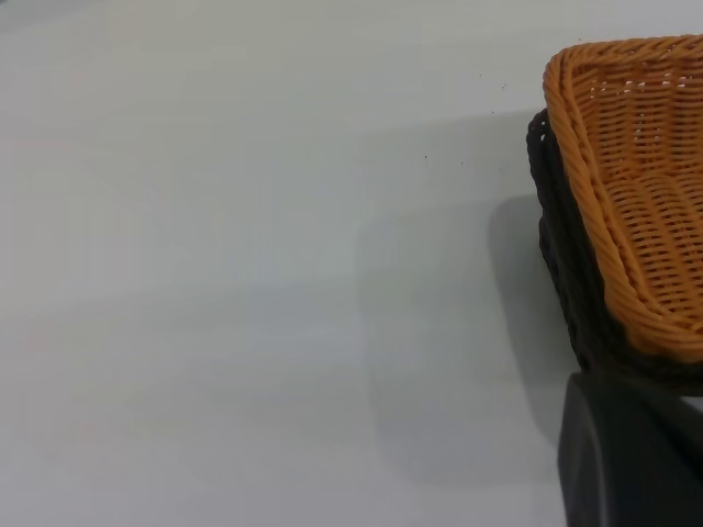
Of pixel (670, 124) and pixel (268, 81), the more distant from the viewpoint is pixel (268, 81).
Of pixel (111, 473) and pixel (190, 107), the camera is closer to pixel (111, 473).
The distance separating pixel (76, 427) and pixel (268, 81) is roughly 33.5 centimetres.
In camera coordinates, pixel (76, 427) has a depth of 42.4 centimetres.
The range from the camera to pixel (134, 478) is 40.5 centimetres.
